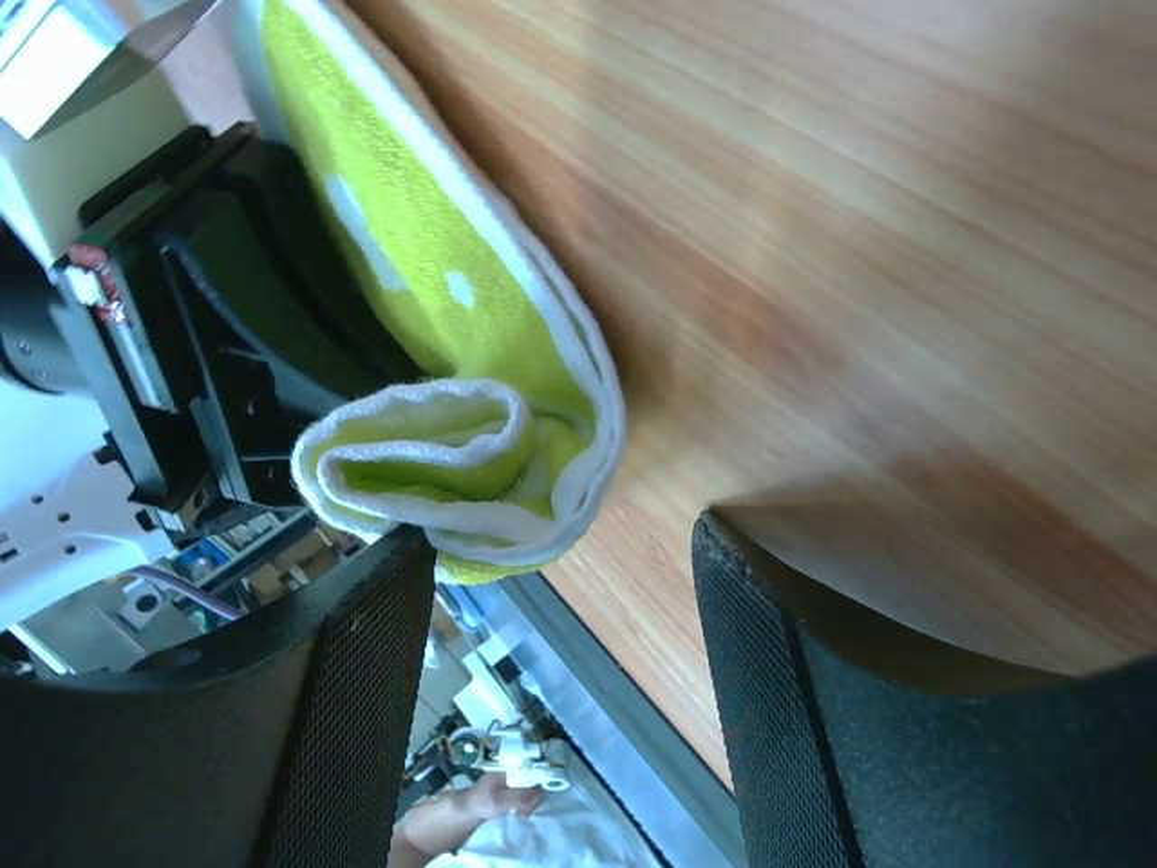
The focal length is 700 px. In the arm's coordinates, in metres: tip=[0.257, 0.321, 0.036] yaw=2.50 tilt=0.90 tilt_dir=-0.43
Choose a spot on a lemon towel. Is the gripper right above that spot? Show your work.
Lemon towel: pixel (496, 452)
Spot straight below the gripper: (648, 464)
Error right in the image ~ -0.010 m
Error up in the image ~ 0.028 m
Image right, in the arm's axes = (cos(yaw), sin(yaw)) = (cos(2.50), sin(2.50)) = (-0.801, 0.598)
Image up, in the arm's axes = (-sin(yaw), cos(yaw)) = (-0.598, -0.801)
Move = error right * image right + error up * image up = -0.010 * (-0.801, 0.598) + 0.028 * (-0.598, -0.801) = (-0.009, -0.028) m
Target = tip + move = (0.257, 0.321) + (-0.009, -0.028) = (0.248, 0.293) m
Distance to move = sqrt((-0.009)**2 + (-0.028)**2) = 0.029 m
Lined up (within 0.02 m)? 0.029 >= 0.02, so no
